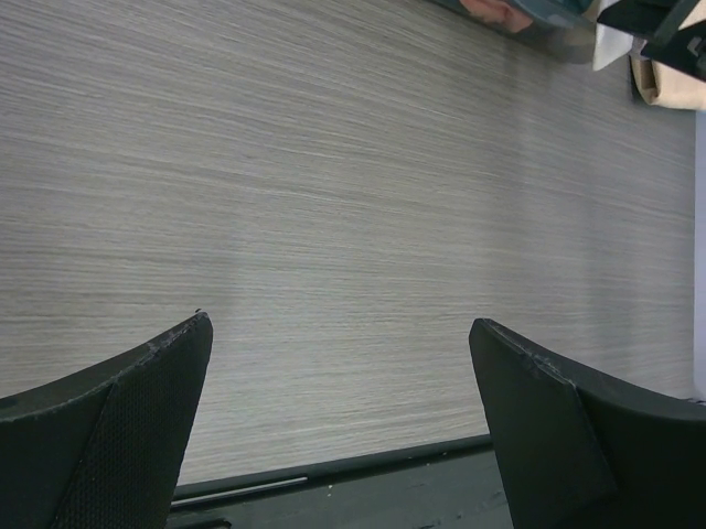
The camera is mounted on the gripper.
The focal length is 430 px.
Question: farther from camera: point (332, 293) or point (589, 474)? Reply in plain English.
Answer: Probably point (332, 293).

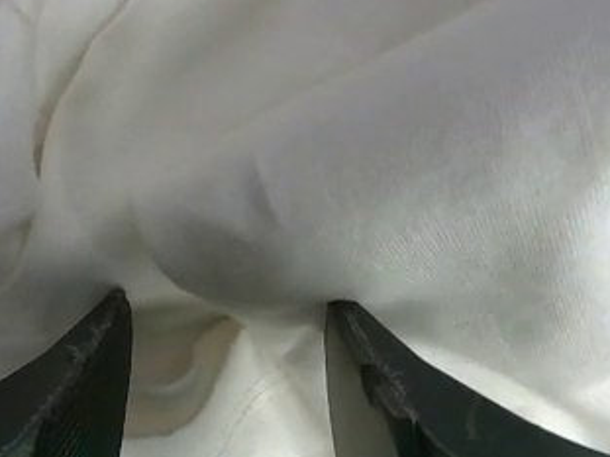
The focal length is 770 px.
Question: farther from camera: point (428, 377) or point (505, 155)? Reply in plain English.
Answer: Probably point (505, 155).

